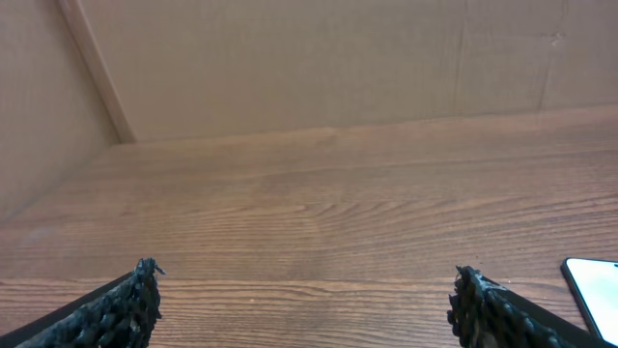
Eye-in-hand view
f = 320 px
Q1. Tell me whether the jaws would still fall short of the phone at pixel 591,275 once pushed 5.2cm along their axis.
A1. yep

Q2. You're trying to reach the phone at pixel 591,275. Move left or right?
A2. right

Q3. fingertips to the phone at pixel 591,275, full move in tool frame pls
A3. 23.7cm right, then 11.8cm down, then 12.7cm forward

